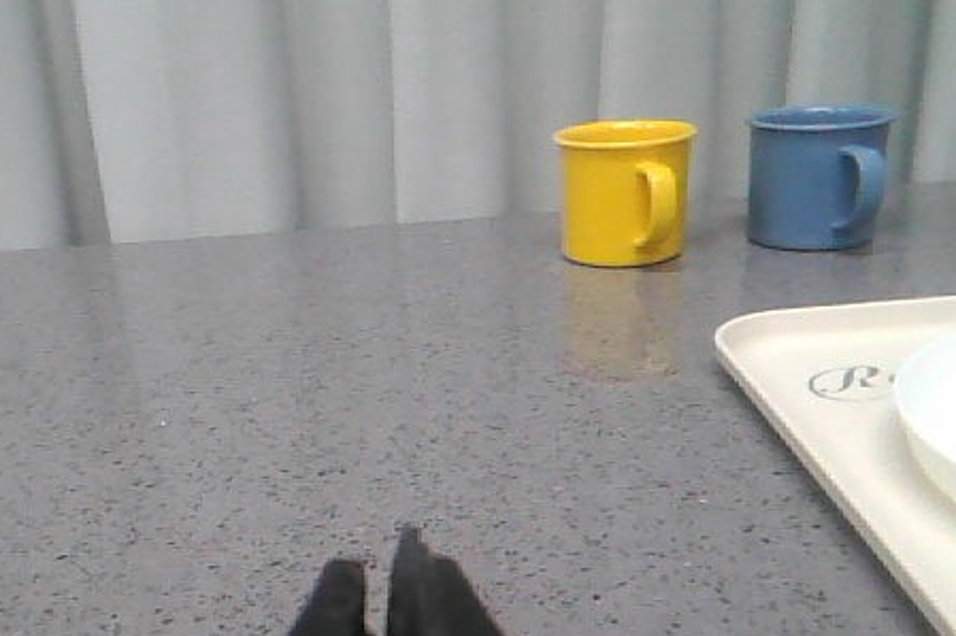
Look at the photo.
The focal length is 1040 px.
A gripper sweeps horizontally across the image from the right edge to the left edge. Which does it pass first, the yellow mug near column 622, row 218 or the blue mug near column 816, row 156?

the blue mug

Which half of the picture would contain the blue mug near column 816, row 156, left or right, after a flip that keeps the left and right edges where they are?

right

